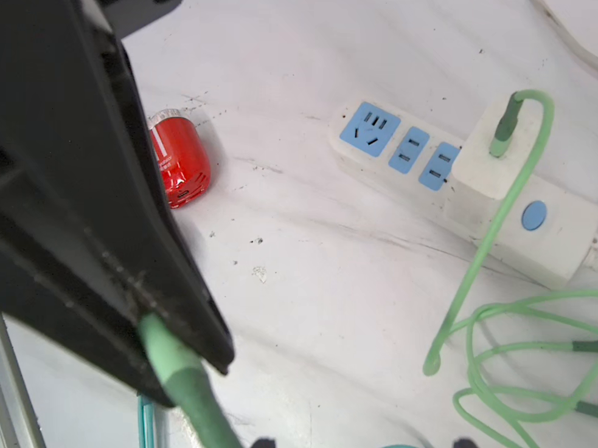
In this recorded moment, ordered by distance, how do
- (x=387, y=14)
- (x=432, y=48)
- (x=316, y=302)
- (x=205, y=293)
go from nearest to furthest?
(x=205, y=293) → (x=316, y=302) → (x=432, y=48) → (x=387, y=14)

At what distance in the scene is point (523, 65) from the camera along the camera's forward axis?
0.304 metres

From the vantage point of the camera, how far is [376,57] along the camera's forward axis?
347mm

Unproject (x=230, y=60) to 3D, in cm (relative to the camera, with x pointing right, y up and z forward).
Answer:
(-5.8, 13.8, 39.0)

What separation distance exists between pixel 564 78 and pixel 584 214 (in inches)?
4.88

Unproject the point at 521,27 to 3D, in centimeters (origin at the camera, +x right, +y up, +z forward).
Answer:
(18.5, 15.2, 31.8)

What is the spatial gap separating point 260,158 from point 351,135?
3.31 inches

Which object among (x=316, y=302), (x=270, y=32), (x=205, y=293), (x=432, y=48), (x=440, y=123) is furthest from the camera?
(x=270, y=32)

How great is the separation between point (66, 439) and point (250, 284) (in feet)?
0.509

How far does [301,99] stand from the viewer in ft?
1.156

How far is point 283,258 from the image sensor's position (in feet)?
0.998

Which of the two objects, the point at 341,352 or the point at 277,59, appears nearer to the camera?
the point at 341,352

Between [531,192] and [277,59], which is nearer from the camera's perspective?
[531,192]

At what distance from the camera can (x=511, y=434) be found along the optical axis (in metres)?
0.221

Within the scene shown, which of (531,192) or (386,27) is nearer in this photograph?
(531,192)

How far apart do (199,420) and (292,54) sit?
346 mm

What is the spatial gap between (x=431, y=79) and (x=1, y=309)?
325 mm

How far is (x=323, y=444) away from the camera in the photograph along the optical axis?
0.251 meters

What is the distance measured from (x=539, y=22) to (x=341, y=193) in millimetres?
213

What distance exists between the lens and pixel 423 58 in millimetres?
333

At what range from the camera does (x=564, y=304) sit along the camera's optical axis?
0.236 m

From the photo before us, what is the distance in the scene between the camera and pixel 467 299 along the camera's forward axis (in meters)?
0.255

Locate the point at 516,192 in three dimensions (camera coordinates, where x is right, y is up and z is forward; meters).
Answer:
(0.108, 0.015, 0.188)
